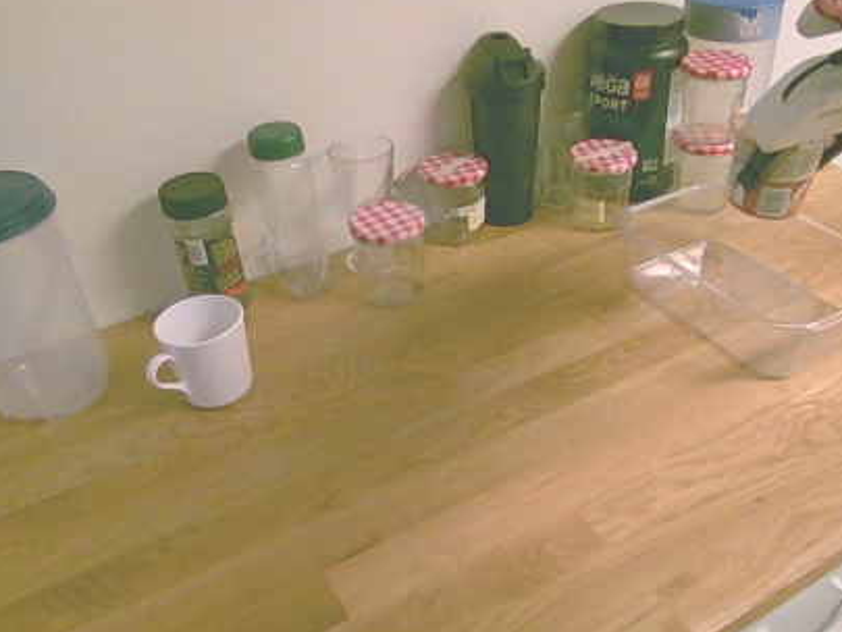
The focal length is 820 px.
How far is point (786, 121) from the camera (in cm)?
61.4
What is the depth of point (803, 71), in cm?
58.2
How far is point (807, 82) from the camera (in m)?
0.589
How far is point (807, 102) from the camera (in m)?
0.597
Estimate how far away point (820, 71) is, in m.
0.584
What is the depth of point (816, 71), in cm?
58.3
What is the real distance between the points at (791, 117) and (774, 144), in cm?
2.9
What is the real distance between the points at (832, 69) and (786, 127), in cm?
5.1
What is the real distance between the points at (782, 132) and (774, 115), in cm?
1.4
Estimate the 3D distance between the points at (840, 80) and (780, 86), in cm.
4.1
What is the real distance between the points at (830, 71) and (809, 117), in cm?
3.6
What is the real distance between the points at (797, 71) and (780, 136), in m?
0.048
